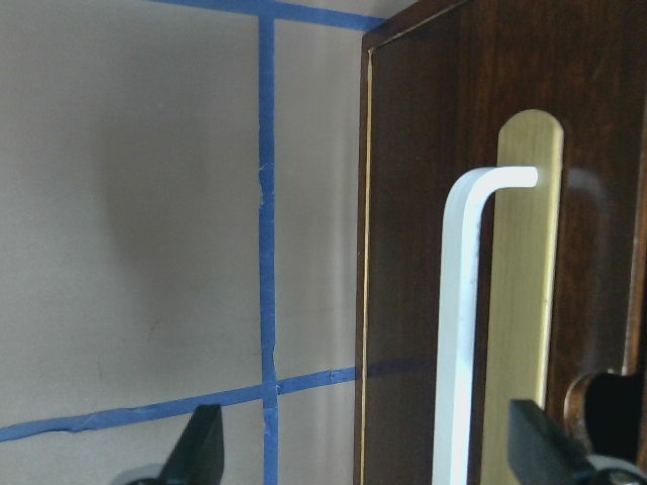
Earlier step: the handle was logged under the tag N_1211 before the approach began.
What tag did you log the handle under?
You logged the handle under the tag N_1211.

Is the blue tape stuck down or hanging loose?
Stuck down

Between the point at (587, 223) and the point at (72, 287), which is nearer the lens? Reply in plain English.
The point at (587, 223), it seems.

How far into the scene is the point at (260, 283), counting from the camera? Reply in plain English.
About 0.30 meters.

Now determine: the point at (384, 129) or the point at (578, 397), which is farther from the camera? Reply in plain English.
The point at (384, 129) is the farther one.

Which one is deeper in the image, the upright brass plate at (526, 303) or the point at (404, 253)? Reply in plain English.
The point at (404, 253), I'd say.

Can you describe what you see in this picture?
You see a dark wooden panel with a white handle and a long gold-coloured plate, next to a pale surface crossed by strips of blue tape, with dark gripper fingers at the bottom edge.

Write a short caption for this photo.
A white handle on a brass-coloured plate stands out against dark wood beside a pale surface with blue tape.

